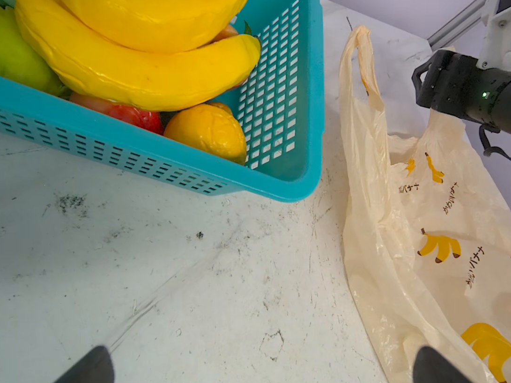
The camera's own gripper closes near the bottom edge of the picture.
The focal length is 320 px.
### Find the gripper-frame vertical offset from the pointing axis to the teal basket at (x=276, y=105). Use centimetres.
up 2.3 cm

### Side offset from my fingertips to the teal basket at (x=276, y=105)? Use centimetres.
right 1.2 cm

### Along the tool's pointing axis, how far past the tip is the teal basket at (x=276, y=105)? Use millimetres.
about 215 mm

